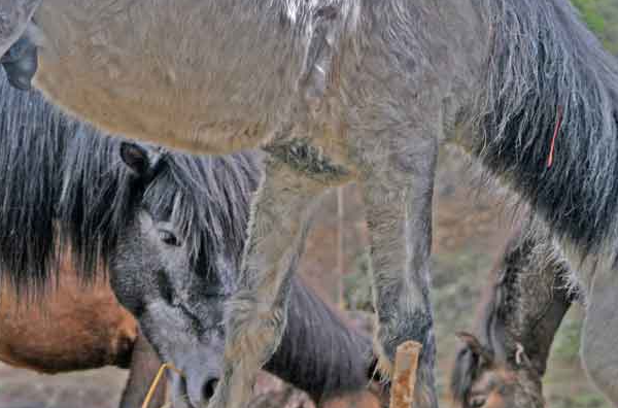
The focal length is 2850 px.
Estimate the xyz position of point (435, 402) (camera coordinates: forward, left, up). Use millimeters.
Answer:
(9127, -404, -634)

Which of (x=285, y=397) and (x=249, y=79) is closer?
(x=249, y=79)

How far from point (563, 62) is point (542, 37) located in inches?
4.9

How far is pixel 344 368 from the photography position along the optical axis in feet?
50.7

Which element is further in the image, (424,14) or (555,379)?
(555,379)

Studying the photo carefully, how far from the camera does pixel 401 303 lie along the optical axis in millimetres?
9157

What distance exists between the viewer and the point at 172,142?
918cm

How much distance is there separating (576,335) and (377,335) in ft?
43.2

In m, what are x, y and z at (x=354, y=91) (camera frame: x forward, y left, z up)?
(9.02, -0.14, 0.36)

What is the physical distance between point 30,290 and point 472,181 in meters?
3.01

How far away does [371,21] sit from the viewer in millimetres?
9014

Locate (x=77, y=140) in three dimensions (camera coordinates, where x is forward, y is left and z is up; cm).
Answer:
(1223, 99, 27)

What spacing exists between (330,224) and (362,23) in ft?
64.2

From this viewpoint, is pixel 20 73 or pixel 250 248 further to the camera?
pixel 250 248

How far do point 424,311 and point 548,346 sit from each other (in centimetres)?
723

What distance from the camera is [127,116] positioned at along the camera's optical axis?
8.84 metres

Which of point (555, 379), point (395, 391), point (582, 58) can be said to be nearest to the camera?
point (395, 391)

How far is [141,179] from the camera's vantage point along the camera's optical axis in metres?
12.5

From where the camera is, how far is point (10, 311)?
15142 millimetres

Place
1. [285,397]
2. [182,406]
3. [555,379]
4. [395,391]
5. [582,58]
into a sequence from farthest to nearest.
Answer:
1. [555,379]
2. [285,397]
3. [182,406]
4. [582,58]
5. [395,391]

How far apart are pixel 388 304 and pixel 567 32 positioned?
1313 millimetres

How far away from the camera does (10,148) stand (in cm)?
1176

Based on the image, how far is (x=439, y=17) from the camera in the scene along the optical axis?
921cm
